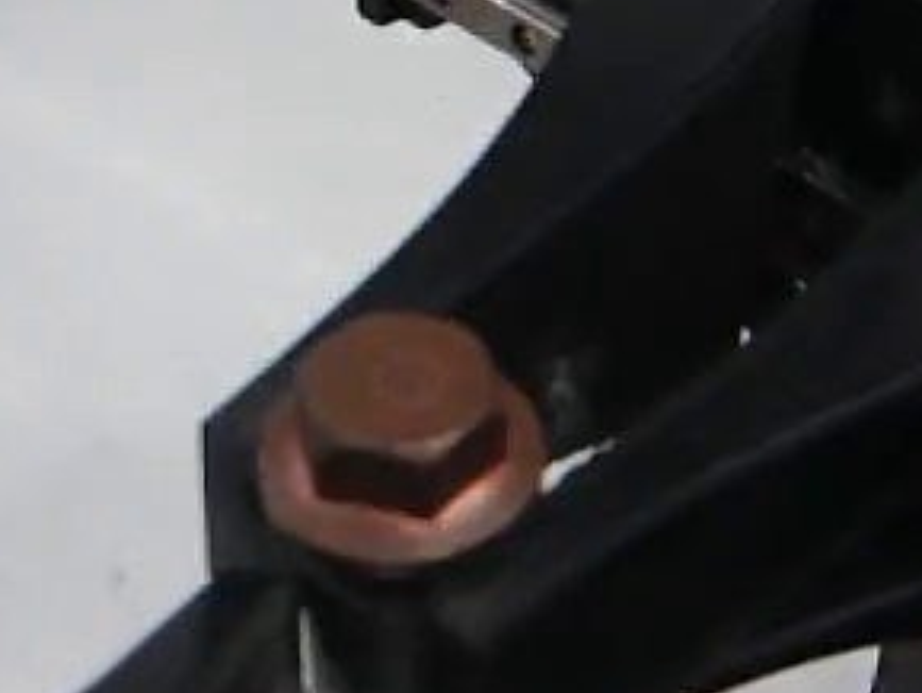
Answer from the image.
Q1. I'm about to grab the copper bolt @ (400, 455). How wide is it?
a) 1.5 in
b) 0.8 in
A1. b)

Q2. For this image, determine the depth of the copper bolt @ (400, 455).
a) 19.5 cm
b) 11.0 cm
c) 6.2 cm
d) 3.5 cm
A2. b)

